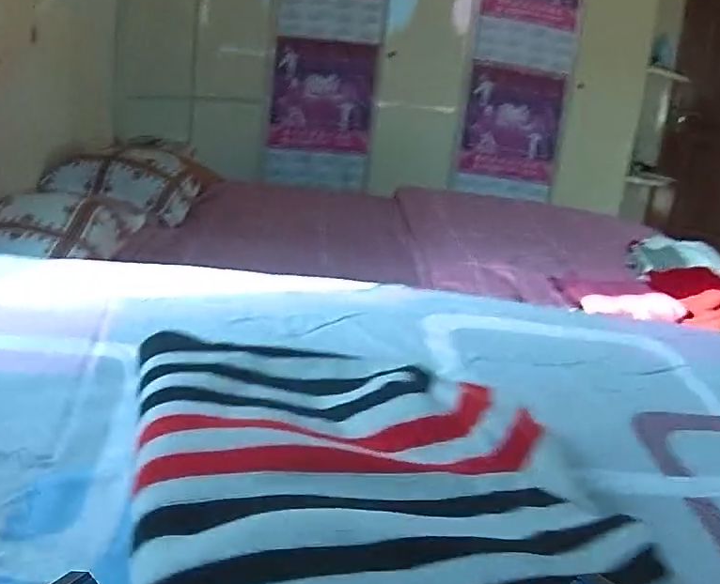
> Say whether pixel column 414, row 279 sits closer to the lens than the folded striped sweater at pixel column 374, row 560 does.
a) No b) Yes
a)
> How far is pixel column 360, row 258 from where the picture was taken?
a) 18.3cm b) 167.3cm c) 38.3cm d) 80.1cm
b)
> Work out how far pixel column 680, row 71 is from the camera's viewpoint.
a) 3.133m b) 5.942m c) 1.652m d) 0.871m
a)
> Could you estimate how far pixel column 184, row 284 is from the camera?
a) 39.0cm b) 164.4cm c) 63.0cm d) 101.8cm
c)
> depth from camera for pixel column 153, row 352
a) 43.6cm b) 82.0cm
a)
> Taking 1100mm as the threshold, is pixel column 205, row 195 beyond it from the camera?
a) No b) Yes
b)
